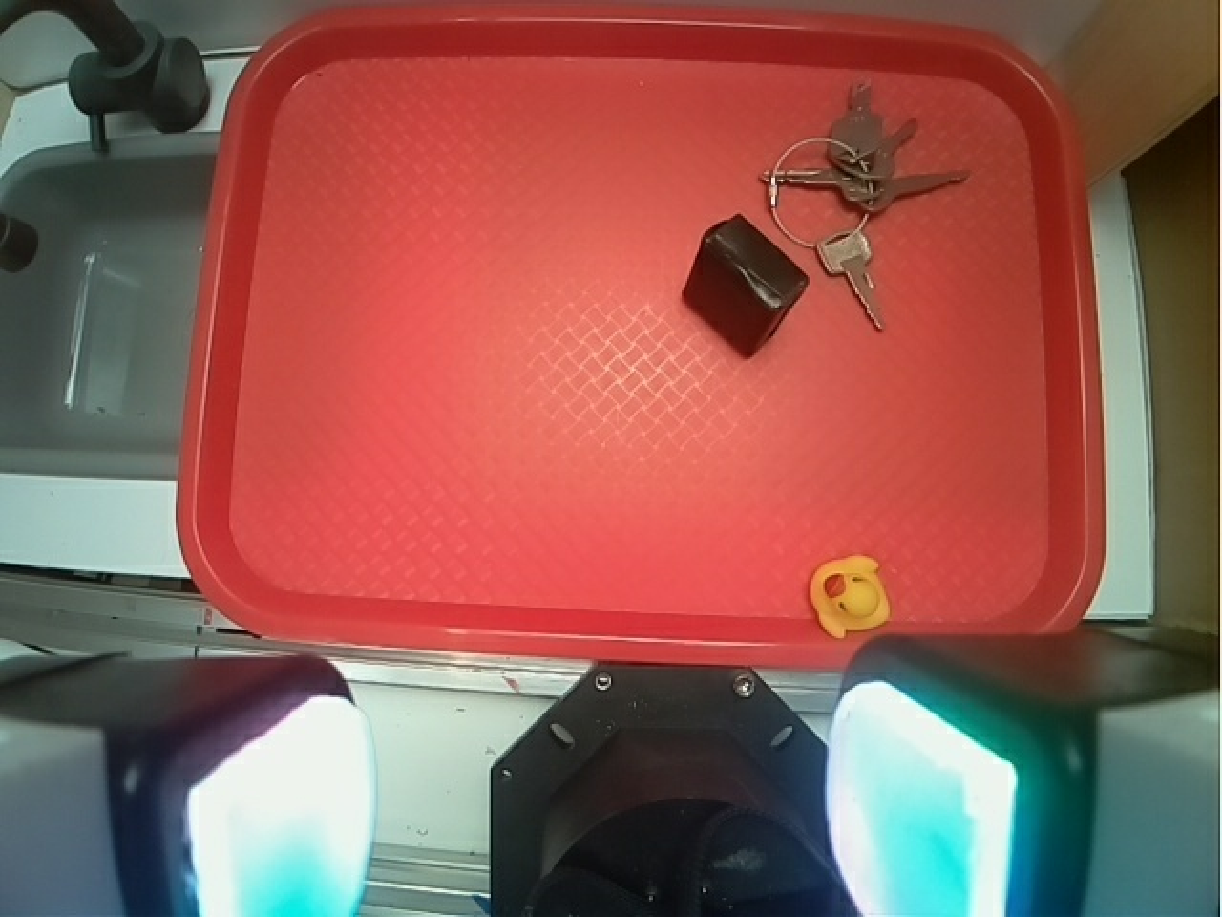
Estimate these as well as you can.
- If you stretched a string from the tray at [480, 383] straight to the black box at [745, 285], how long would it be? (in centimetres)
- 13.1 cm
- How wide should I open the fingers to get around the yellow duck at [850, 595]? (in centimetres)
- 3.5 cm
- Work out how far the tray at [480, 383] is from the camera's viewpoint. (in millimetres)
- 308 mm
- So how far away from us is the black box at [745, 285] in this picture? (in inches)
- 10.2 in
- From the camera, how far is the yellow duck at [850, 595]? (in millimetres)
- 287 mm
